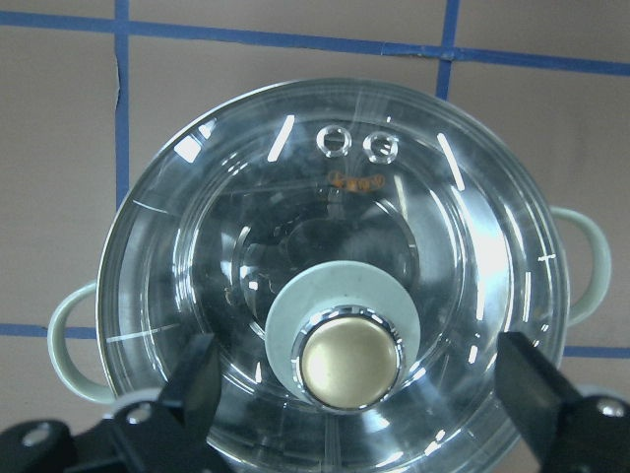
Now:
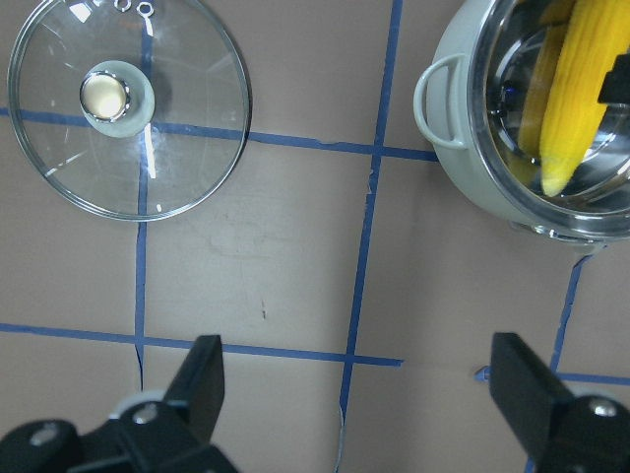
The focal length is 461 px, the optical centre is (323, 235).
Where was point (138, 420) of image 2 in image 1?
on the gripper
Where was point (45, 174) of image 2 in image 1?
out of view
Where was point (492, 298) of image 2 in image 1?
out of view
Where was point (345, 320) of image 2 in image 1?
out of view
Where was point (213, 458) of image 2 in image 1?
on the gripper
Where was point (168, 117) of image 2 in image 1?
out of view
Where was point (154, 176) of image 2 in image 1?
out of view
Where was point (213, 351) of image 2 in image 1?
on the gripper
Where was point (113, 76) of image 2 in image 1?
out of view
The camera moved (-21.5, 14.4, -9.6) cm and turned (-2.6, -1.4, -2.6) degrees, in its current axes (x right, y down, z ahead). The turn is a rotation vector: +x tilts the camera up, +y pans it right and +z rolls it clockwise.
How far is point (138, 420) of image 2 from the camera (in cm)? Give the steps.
In image 1: it moves with the camera, so can't triangulate
Estimated depth ≈ 9.6 cm
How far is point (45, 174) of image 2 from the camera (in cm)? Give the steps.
In image 1: out of view, so can't triangulate
Estimated depth ≈ 47.5 cm
